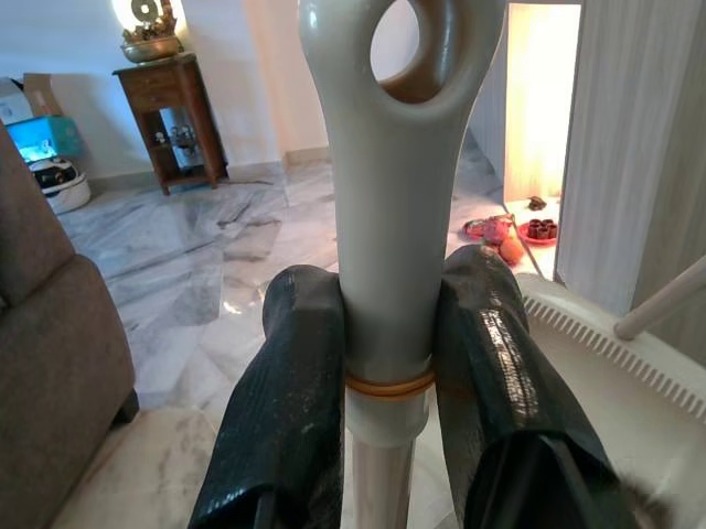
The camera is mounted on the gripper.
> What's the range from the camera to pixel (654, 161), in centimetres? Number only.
72.1
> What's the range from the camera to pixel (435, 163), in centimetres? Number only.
7.0
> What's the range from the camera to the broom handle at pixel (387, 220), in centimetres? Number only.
7.3
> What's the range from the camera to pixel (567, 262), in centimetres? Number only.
113.6
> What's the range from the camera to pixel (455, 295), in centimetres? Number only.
8.3
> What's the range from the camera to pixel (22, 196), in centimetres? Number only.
83.5
